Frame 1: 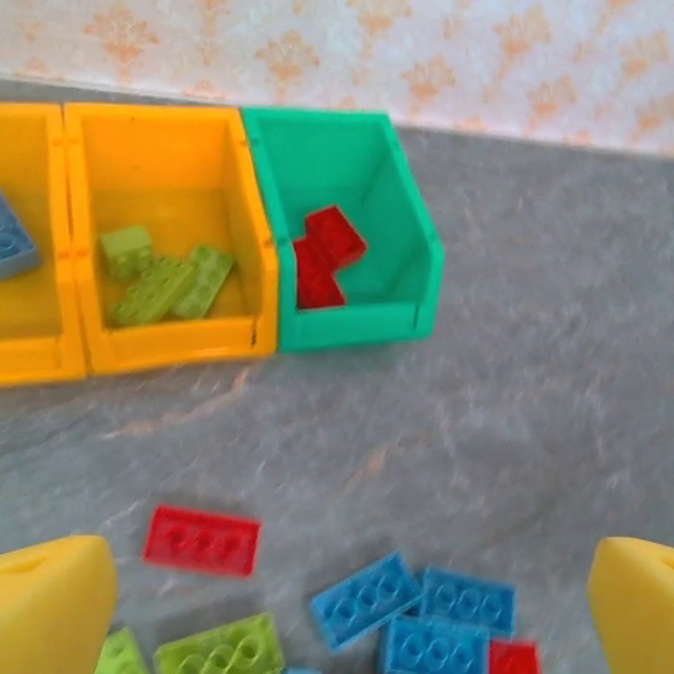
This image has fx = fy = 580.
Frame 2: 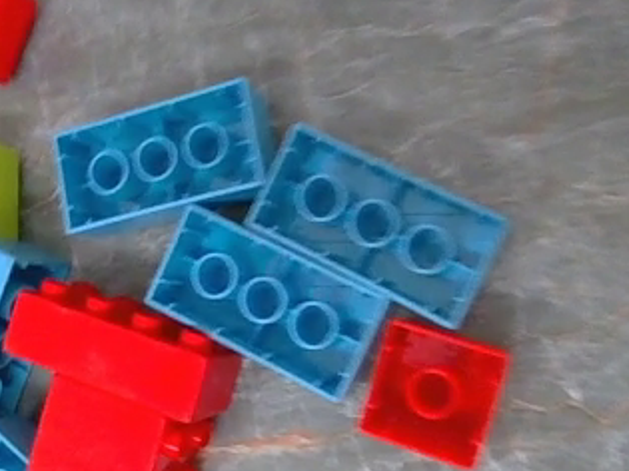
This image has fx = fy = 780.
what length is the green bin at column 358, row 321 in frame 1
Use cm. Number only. 18.5
